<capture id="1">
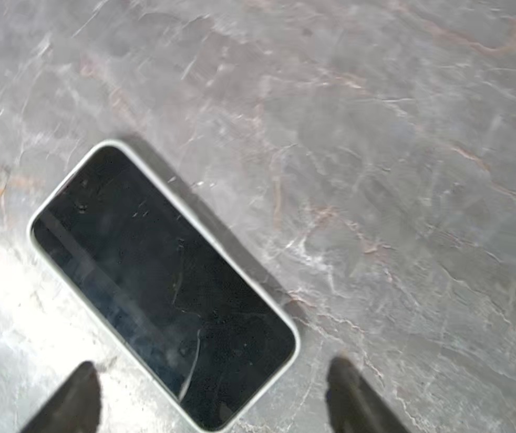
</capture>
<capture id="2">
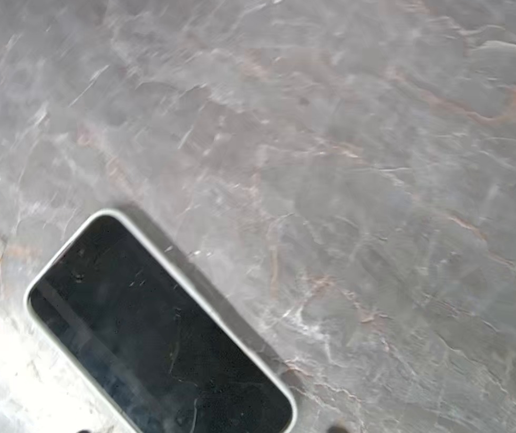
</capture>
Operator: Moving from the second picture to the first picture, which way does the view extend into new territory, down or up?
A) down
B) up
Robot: A) down
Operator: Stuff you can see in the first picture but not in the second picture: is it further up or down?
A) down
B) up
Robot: A) down
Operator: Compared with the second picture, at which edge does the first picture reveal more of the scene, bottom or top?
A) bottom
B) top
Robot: A) bottom
